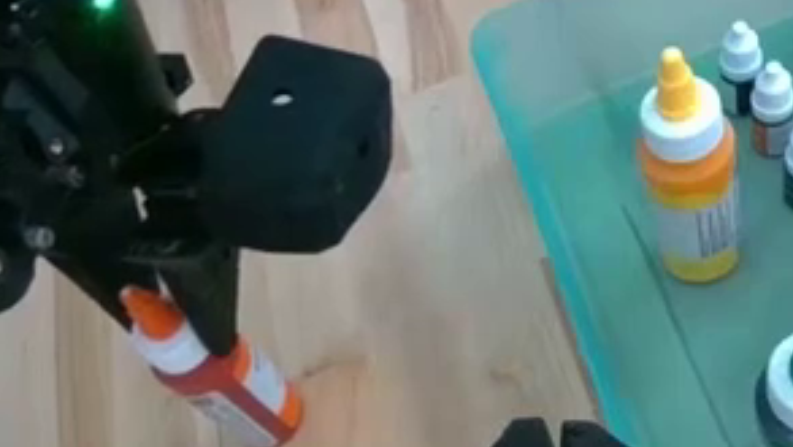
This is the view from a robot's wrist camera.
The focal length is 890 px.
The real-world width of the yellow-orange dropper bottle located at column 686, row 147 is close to 0.032 m.
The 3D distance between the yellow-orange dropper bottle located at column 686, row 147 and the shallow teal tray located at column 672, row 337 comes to 0.095 m.
